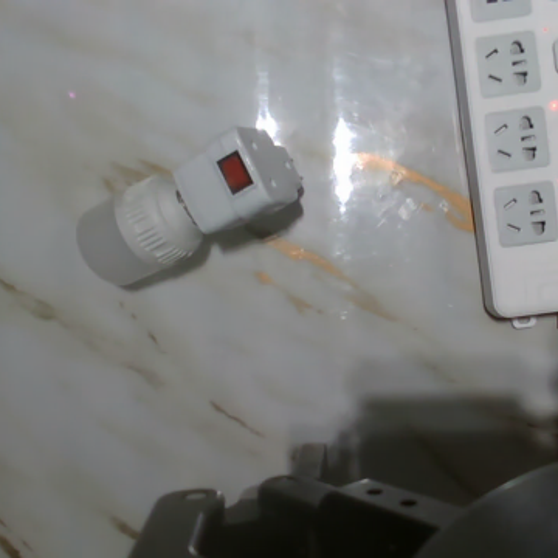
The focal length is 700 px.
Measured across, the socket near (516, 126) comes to 34 mm.
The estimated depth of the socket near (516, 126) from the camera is 392 mm.
